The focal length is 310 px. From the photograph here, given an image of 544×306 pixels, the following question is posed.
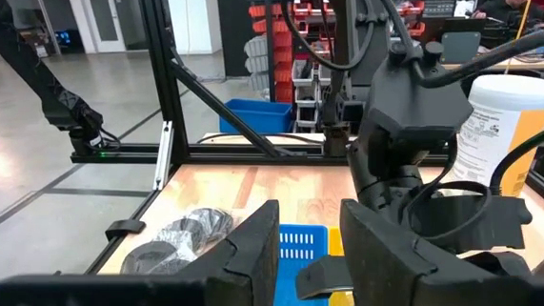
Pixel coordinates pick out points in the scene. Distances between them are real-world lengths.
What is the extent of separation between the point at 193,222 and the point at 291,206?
0.570ft

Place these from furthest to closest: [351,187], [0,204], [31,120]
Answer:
[31,120]
[0,204]
[351,187]

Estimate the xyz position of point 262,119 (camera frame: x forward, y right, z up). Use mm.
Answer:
(2250, -68, 240)

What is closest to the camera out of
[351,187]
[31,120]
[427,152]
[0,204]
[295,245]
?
[427,152]

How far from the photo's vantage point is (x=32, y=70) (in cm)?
61.6

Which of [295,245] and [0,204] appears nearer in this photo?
[295,245]

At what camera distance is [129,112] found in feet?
11.547

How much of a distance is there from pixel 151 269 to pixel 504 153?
1.746 ft

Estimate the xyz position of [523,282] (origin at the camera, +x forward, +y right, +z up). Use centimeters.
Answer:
(3.5, 2.9, -1.5)

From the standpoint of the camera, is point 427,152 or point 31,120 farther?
point 31,120

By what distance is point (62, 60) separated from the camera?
17.563ft

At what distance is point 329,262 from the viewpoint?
0.188 m

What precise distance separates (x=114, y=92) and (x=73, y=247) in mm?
3056

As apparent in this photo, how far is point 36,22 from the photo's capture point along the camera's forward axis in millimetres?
5055

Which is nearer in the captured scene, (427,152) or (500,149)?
(427,152)

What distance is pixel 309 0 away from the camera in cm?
201.0

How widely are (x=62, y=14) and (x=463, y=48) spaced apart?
593.0 cm

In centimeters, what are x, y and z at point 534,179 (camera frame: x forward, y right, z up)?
(56.4, 49.6, -5.0)

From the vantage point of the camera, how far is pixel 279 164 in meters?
0.698

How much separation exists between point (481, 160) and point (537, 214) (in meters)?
0.148

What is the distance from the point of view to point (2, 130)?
3.332m

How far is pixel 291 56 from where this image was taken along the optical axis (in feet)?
8.242

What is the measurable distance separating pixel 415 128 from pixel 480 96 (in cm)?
35.6
